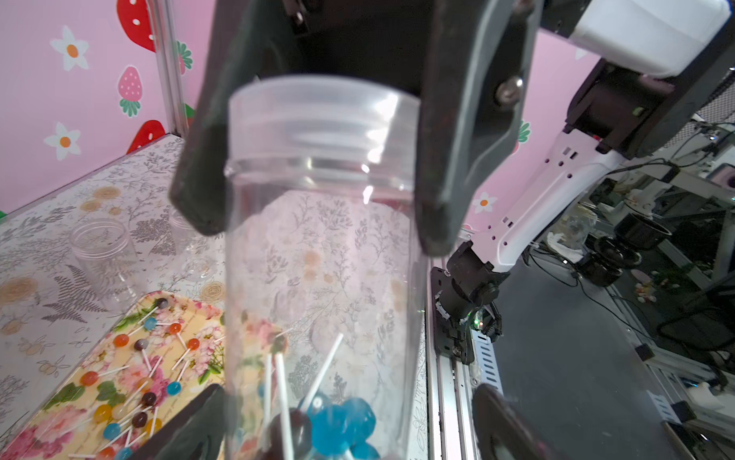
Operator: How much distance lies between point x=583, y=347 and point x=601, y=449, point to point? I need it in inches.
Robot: 7.6in
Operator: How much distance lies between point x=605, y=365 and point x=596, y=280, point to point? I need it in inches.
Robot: 10.7in
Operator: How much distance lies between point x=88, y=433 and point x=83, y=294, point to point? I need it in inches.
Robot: 7.4in
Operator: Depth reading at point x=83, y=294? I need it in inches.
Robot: 14.0in
